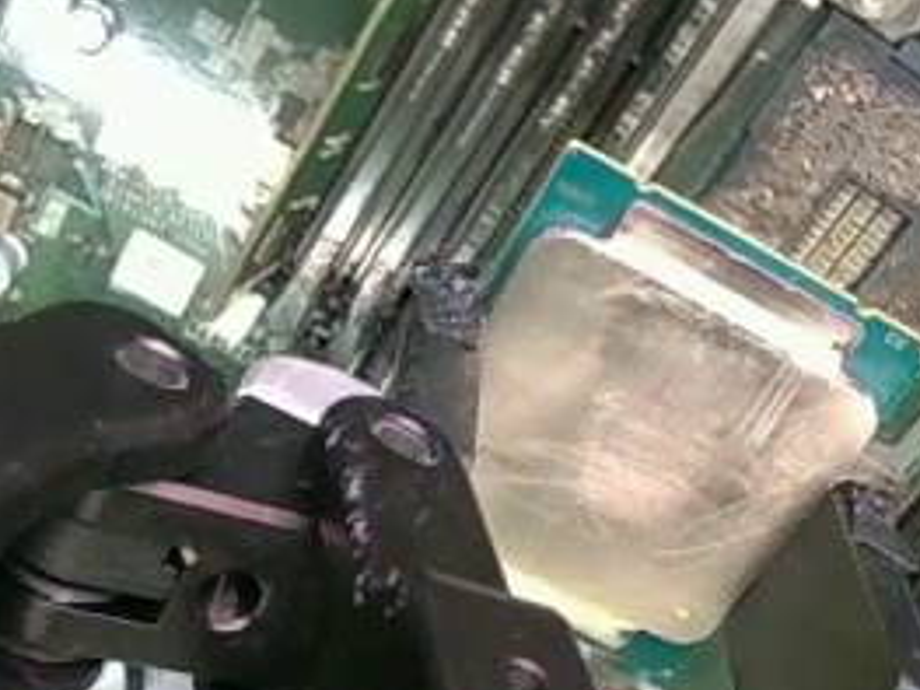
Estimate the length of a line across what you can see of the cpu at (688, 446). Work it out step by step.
Physical span ≈ 4.0 cm
Edge pixels: (484, 328), (802, 512)
Apparent span = √((802 - 484)² + (512 - 328)²) = 367 px
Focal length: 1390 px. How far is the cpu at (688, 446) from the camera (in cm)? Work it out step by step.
Depth = focal length × physical span / apparent span = 1390 × 4.0 / 367 = 15.1 cm
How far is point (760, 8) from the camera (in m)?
0.21
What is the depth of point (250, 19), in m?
0.21
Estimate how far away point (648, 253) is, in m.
0.14
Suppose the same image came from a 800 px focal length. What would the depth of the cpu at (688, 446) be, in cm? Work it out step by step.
Depth = focal length × physical span / apparent span = 800 × 4.0 / 367 = 8.7 cm
